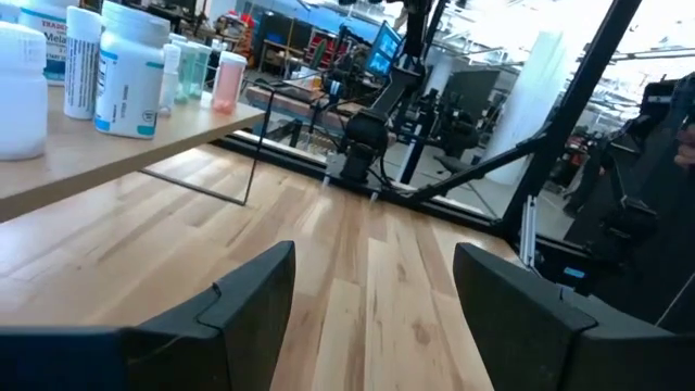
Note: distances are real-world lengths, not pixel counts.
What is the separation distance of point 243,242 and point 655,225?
2.739ft

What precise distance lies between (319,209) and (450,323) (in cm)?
29.1

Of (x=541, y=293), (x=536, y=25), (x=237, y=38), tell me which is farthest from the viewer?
(x=237, y=38)

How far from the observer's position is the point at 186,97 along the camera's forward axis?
409 mm

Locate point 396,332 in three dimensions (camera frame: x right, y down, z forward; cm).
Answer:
(5.1, 14.4, 37.7)

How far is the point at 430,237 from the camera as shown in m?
0.658

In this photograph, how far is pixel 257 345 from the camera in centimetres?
7.3

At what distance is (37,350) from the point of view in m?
0.034

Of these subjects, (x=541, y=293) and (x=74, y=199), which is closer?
(x=541, y=293)

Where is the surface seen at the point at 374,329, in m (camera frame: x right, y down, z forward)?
(0.026, 0.138, 0.371)

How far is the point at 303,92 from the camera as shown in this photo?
2053mm

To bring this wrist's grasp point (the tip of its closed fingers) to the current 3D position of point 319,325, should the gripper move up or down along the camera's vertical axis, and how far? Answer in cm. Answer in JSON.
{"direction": "down", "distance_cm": 10.7}

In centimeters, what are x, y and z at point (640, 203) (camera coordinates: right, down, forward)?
(63.2, 1.1, 75.7)

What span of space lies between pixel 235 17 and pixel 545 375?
5719 mm

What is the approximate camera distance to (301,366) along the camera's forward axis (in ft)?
0.977

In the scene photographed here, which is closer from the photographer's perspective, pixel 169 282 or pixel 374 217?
pixel 169 282

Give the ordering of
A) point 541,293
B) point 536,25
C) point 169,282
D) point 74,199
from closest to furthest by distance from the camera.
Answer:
point 541,293
point 169,282
point 74,199
point 536,25

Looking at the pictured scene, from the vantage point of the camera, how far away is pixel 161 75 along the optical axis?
0.244 metres

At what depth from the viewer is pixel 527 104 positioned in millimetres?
4344

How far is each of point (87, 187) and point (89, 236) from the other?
0.217 metres

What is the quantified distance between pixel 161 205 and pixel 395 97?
0.488 metres

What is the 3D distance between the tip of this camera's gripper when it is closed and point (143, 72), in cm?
22.0

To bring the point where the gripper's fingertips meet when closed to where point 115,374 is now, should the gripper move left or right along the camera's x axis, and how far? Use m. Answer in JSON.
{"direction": "left", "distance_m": 0.034}

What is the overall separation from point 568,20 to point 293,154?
456.7cm

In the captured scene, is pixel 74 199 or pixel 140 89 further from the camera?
pixel 74 199

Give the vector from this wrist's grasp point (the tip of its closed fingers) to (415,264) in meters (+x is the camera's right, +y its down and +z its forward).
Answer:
(0.090, 0.081, 0.425)

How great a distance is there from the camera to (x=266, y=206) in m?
0.560
